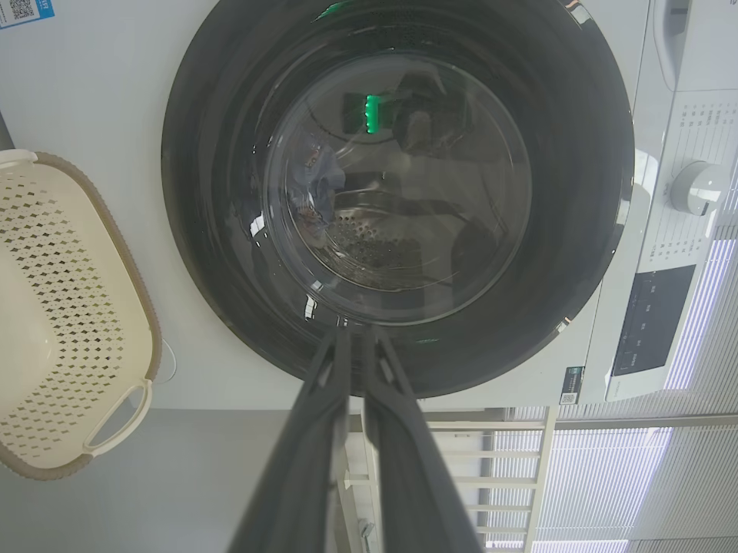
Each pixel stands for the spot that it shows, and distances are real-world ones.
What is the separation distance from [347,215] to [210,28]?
0.781 ft

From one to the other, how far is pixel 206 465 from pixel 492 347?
0.776m

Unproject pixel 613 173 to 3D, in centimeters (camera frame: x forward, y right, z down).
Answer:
(37.4, 24.5, -10.3)

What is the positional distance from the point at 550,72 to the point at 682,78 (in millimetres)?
167

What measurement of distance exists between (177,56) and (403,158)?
0.869 ft

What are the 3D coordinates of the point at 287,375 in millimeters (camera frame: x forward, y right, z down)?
(527, -115, 142)

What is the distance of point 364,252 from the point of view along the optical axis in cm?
49.4

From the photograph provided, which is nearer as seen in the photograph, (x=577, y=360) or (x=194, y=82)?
(x=194, y=82)

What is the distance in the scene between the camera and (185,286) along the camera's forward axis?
0.490 m

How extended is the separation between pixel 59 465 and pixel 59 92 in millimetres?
408

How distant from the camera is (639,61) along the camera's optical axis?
15.20 inches

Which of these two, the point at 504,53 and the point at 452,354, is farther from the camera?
the point at 452,354

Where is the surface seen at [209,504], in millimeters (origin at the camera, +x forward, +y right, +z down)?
(866, -385, 553)

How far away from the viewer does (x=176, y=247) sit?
1.540ft

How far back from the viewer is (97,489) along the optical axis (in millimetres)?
549

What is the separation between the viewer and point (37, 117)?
16.86 inches

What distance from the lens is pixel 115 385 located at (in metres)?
0.465

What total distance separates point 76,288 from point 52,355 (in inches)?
4.19

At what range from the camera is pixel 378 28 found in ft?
1.258

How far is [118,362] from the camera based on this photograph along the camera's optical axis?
489mm
